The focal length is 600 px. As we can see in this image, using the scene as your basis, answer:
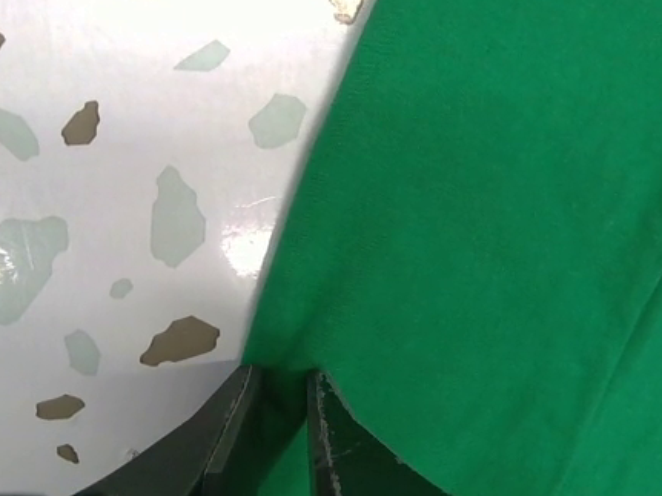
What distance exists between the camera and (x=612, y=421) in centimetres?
19.5

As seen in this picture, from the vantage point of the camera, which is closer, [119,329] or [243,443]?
[243,443]

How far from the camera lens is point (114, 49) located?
0.124m

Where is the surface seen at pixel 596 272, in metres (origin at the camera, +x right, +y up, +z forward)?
(0.079, -0.007, 0.178)

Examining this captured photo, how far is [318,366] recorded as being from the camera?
0.155 meters

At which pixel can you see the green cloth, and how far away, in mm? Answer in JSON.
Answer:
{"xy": [552, 186], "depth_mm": 166}

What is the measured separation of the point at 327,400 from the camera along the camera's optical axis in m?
0.117

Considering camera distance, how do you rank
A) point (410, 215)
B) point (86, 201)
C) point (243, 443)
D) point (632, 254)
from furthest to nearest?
1. point (632, 254)
2. point (410, 215)
3. point (86, 201)
4. point (243, 443)

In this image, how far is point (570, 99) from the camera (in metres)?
0.162

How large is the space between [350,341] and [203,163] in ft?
0.194

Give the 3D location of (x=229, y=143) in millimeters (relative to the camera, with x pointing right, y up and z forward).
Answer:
(-23, 23, 136)

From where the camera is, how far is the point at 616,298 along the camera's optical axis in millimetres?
182

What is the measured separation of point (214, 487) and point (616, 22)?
153 mm

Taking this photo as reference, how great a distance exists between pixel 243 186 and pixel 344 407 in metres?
0.057

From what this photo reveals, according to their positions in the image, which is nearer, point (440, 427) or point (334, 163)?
point (334, 163)

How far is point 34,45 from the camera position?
118 millimetres

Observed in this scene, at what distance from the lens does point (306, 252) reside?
14.7cm

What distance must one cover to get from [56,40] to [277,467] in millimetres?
114
